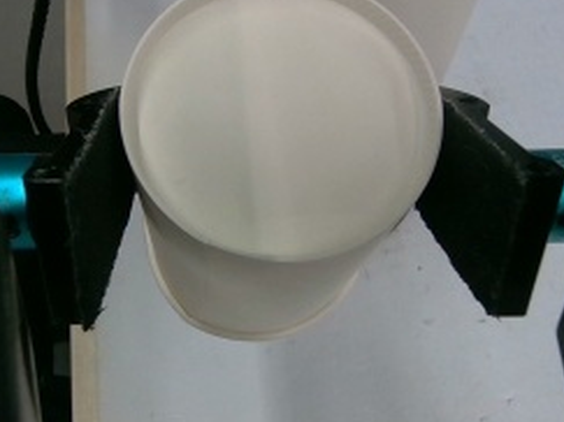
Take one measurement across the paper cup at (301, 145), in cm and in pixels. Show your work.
Real size ≈ 5.7 cm
Edges: (140, 183), (439, 113)
Size in the image = √((439 - 140)² + (183 - 113)²) = 307 px
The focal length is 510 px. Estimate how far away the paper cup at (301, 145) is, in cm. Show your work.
Depth = focal length × real size / size in the image = 510 × 5.7 / 307 = 9.5 cm
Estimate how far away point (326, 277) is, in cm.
9.7
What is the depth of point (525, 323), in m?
0.292
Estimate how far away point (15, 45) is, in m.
1.217
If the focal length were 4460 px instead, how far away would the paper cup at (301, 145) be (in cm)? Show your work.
Depth = focal length × real size / size in the image = 4460 × 5.7 / 307 = 82.8 cm
